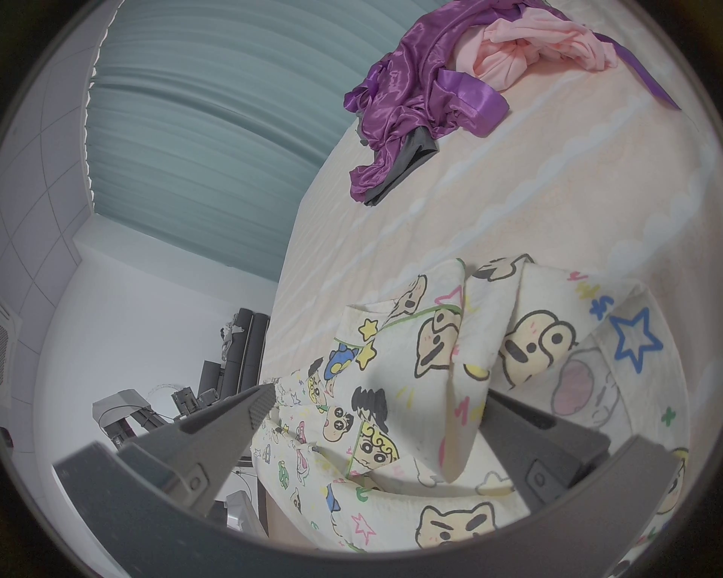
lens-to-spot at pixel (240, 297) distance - 6ft
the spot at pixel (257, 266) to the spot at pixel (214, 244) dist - 2ft
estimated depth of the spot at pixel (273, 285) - 7ft
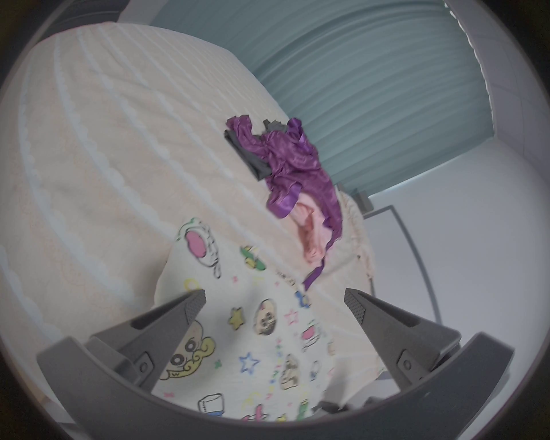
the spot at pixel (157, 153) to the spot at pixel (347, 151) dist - 5ft
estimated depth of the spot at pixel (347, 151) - 4ft
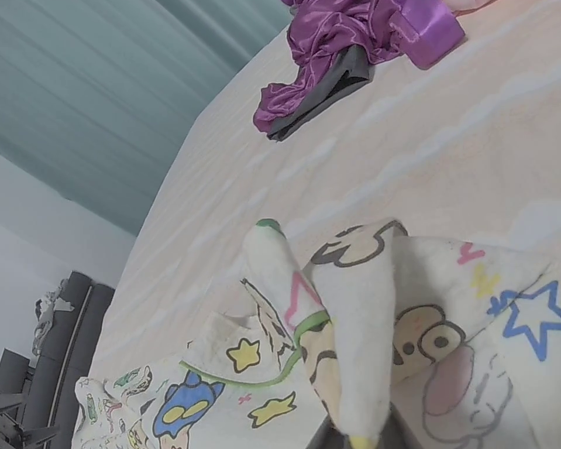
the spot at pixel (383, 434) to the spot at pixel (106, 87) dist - 6ft
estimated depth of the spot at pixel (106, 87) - 5ft
